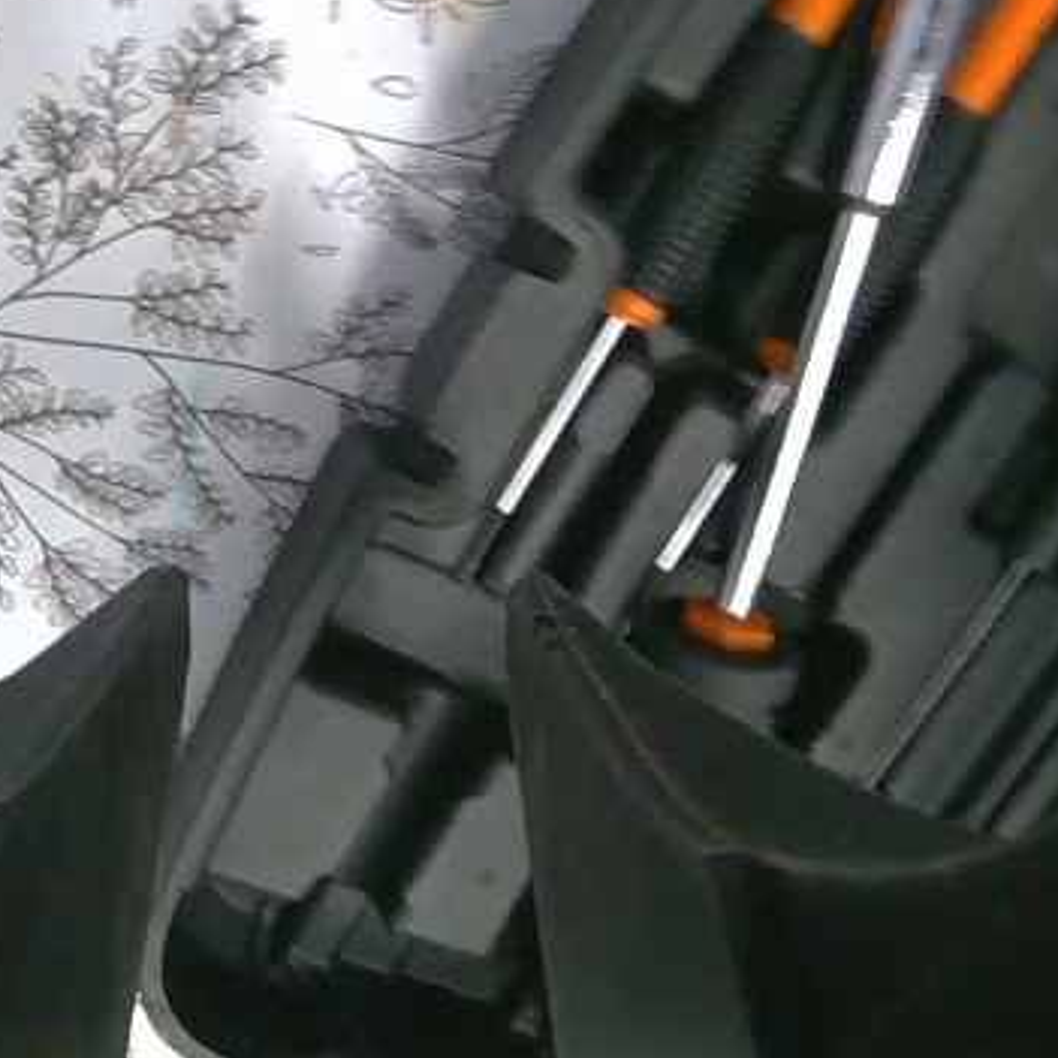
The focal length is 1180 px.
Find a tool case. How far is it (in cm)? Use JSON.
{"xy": [342, 960], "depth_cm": 20.6}
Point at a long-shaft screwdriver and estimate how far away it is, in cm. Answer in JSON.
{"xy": [749, 103], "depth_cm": 16.1}
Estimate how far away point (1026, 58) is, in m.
0.170
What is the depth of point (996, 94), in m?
0.170
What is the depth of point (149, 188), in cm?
17.4
